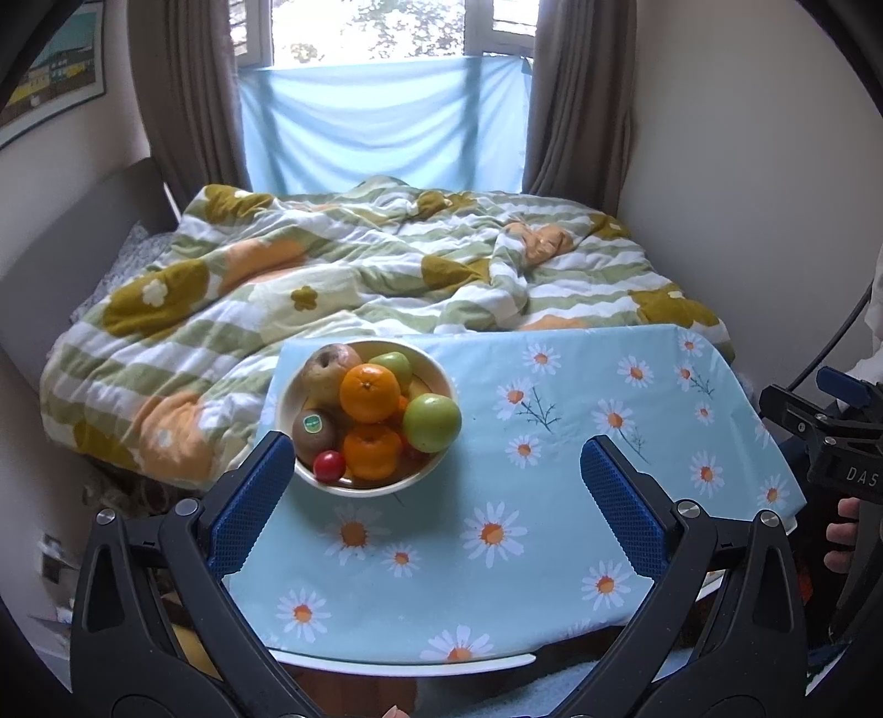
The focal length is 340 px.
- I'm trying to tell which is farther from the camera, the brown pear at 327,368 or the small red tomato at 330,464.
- The brown pear
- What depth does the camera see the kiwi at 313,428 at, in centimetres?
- 31.8 centimetres
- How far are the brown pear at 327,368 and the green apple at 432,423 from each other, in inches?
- 5.1 inches
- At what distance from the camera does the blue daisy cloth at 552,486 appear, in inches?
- 12.6 inches
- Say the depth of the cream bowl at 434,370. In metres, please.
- 0.392 metres
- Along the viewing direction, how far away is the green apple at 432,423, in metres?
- 0.295 metres
